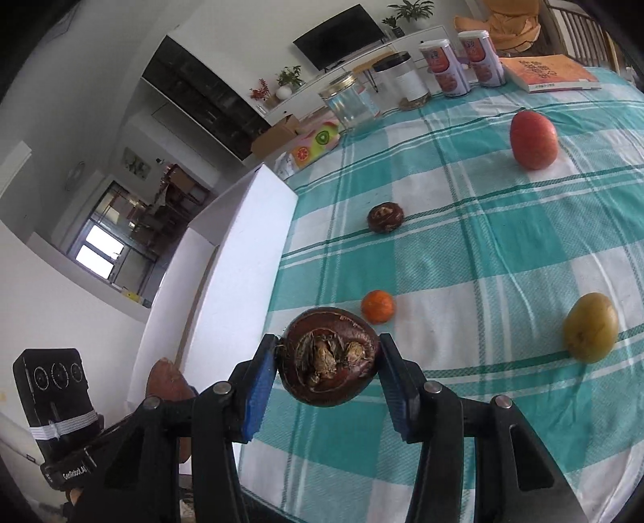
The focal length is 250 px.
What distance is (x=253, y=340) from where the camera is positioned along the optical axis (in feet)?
1.03

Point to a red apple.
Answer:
(533, 140)

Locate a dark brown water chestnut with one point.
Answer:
(328, 362)

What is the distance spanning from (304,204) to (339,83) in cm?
26.1

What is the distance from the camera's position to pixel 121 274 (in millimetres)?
3755

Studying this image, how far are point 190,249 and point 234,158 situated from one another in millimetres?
4154

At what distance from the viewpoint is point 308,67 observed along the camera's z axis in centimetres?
204.1

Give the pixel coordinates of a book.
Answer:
(548, 73)

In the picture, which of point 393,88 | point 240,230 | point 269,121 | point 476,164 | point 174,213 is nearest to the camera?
point 476,164

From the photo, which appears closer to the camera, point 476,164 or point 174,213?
point 476,164

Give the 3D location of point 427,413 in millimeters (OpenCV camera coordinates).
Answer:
(33, 45, 67)

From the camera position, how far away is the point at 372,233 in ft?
0.98

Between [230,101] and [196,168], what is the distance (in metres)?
1.72

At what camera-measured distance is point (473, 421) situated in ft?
0.20

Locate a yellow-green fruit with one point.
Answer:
[590,332]

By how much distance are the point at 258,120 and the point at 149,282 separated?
11.223 feet

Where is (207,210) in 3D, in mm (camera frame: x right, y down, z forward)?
(-267, -149, 497)

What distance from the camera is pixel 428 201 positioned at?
26.6 centimetres

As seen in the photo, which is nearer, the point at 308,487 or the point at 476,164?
the point at 308,487

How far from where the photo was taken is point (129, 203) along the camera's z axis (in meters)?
3.91

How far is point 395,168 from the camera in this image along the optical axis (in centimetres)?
33.1
